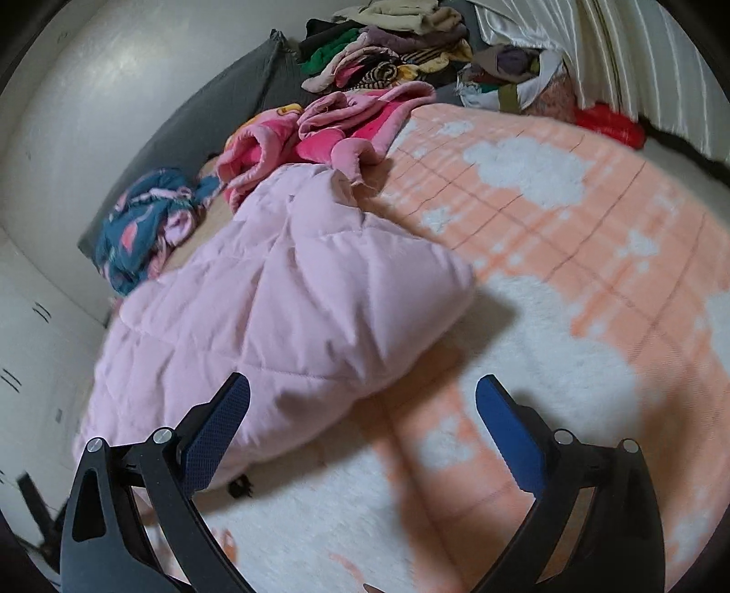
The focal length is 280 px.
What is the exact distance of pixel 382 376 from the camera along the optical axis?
13.1 cm

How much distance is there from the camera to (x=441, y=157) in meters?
0.293

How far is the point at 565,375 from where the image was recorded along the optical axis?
11.5 cm

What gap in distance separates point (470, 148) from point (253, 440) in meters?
0.340

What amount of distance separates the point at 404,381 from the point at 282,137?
497 mm

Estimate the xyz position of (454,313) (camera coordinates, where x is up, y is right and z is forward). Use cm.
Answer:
(-0.6, 4.4, 13.2)

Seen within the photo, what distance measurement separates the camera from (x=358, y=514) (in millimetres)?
118

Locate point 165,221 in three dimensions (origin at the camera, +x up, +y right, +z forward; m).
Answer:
(0.297, -0.753, 0.842)

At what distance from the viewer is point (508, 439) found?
3.04 inches

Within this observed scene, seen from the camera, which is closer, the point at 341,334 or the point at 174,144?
the point at 341,334

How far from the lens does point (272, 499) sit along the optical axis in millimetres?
130

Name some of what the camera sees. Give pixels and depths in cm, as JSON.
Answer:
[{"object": "bed", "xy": [570, 256], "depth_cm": 14.8}]

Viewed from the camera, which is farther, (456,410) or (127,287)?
(127,287)

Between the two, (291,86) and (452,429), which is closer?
(452,429)

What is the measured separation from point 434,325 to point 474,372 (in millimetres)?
43

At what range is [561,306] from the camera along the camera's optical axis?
137mm

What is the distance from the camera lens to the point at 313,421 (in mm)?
129

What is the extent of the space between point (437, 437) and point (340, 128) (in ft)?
1.779
